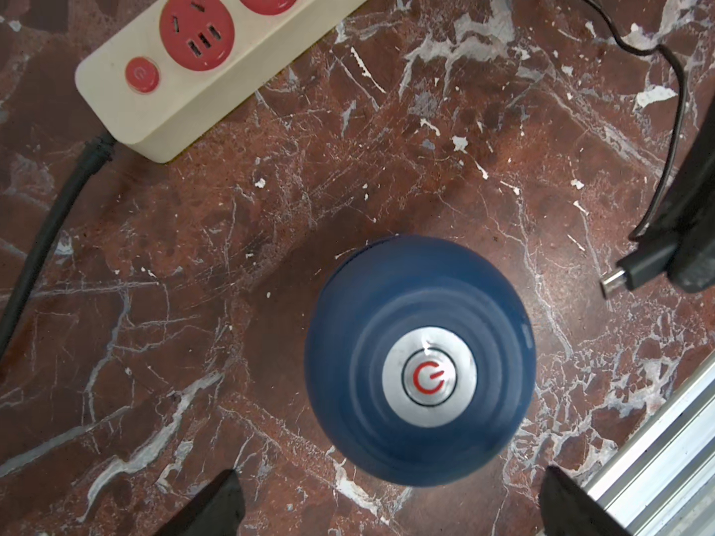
How far must the jaws travel forward to reach the level of the power strip?
14.4 cm forward.

Please report the left/right offset of the power strip from the gripper.
For the power strip: 9.8 cm to the left.

In the camera on the hand, the power strip is how much up or down from the gripper center line?
Offset is 11.5 cm up.

